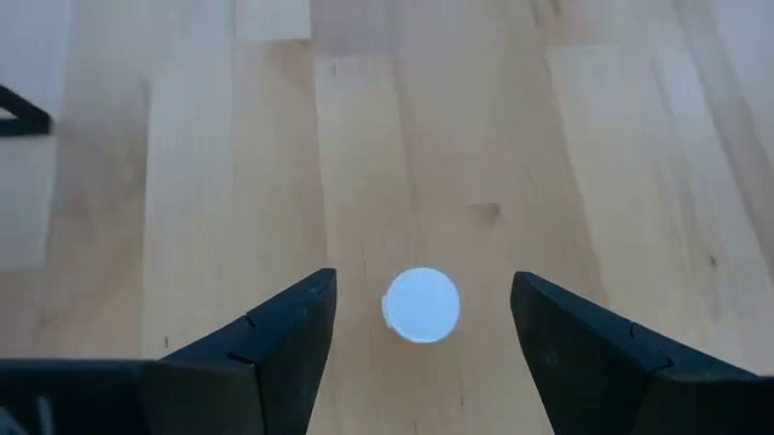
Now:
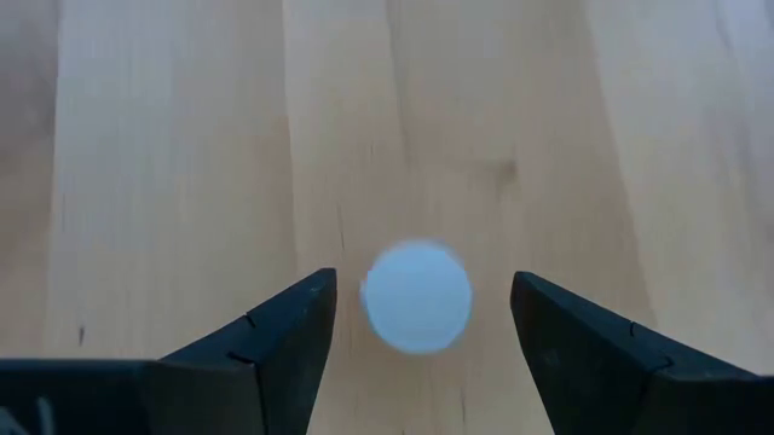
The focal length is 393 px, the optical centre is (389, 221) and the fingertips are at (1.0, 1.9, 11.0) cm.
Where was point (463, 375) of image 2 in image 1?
[463, 375]
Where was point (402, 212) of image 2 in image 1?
[410, 244]
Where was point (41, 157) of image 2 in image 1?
[135, 208]
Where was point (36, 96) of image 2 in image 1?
[131, 161]
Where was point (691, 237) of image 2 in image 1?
[645, 263]
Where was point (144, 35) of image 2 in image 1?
[212, 109]
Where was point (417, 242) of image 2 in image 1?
[423, 267]
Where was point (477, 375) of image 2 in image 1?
[474, 375]
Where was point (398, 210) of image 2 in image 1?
[407, 243]
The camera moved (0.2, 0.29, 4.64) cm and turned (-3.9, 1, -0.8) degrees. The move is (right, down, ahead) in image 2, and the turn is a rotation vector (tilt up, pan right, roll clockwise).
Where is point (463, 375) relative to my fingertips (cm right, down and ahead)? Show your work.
Match in image 1: (463, 375)
Lens distortion: small
With the camera's turn undone = (463, 375) rotated by (3.9, -1, 0.8) degrees = (452, 345)
Disparity in y = 345 - 375 = -30 px
Pixels from centre = 345 - 221 = 124 px
Depth = (focal length * move down - pixels from centre * move ahead) / disparity = (393 * 0.29 - 124 * 4.64) / (-30) = (113.97 - 575.36) / (-30) = -461.39 / (-30) = 15.4 cm
Right of the camera = (x - centre x) * depth / focal length = (463 - 389) * 15.4 / 393 = 2.9 cm
Down from the camera = (y - centre y) * depth / focal length = (375 - 221) * 15.4 / 393 = 6.0 cm
From the fingertips = (right, down, depth) - fingertips = (2.9, 6.0, 15.4) - (1.0, 1.9, 11.0) = (1.9, 4.1, 4.4) cm
Would closing now pinch that exact spot? no
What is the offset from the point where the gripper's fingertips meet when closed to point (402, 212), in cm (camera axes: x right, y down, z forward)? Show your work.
Match in image 1: (410, 244)
Lens distortion: small
With the camera's turn undone = (410, 244) rotated by (3.9, -1, 0.8) degrees = (403, 217)
Disparity in y = 217 - 212 = 5 px, too small to triangulate
Estimated depth ≈ 16.0 cm
Right of the camera = (x - centre x) * depth / focal length = (402 - 389) * 16.0 / 393 = 0.5 cm
Down from the camera = (y - centre y) * depth / focal length = (212 - 221) * 16.0 / 393 = -0.4 cm
From the fingertips = (right, down, depth) - fingertips = (0.5, -0.4, 16.0) - (1.0, 1.9, 11.0) = (-0.5, -2.3, 5.0) cm
Would closing now pinch that exact spot? no
